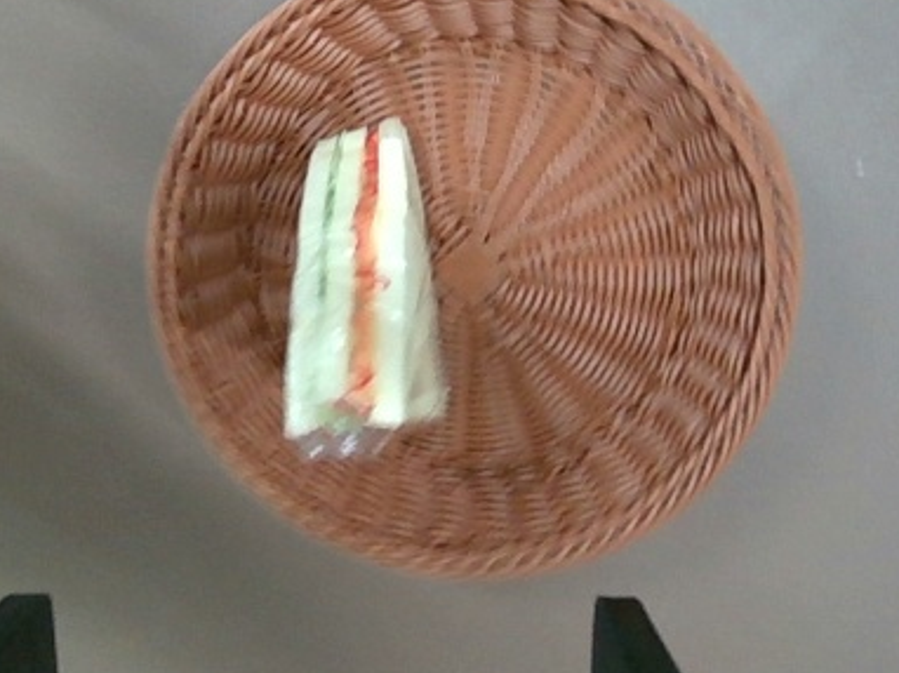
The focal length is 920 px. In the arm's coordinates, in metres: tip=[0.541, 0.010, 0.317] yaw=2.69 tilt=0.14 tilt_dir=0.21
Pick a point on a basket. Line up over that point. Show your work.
Basket: at (631, 234)
Where the gripper would land: (427, 299)
Error right in the image ≈ 0.094 m
Error up in the image ≈ 0.019 m
Image right, in the arm's axes = (cos(yaw), sin(yaw)) = (cos(2.69), sin(2.69)) = (-0.900, 0.436)
Image up, in the arm's axes = (-sin(yaw), cos(yaw)) = (-0.436, -0.900)
Move = error right × image right + error up × image up = 0.094 × (-0.900, 0.436) + 0.019 × (-0.436, -0.900) = (-0.093, 0.024) m
New position = tip + move = (0.541, 0.010) + (-0.093, 0.024) = (0.448, 0.034) m
Length of the move = √((-0.093)² + 0.024²) = 0.096 m
Lined up already (within 0.02 m)? 0.096 ≥ 0.02, so no
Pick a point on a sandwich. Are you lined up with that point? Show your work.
Sandwich: at (363, 285)
Where the gripper would land: (427, 299)
Error right in the image ≈ -0.024 m
Error up in the image ≈ 0.009 m
Image right, in the arm's axes = (cos(yaw), sin(yaw)) = (cos(2.69), sin(2.69)) = (-0.900, 0.436)
Image up, in the arm's axes = (-sin(yaw), cos(yaw)) = (-0.436, -0.900)
Move = error right × image right + error up × image up = -0.024 × (-0.900, 0.436) + 0.009 × (-0.436, -0.900) = (0.018, -0.019) m
New position = tip + move = (0.541, 0.010) + (0.018, -0.019) = (0.559, -0.009) m
Length of the move = √(0.018² + (-0.019)²) = 0.026 m
Lined up (within 0.02 m)? 0.026 ≥ 0.02, so no
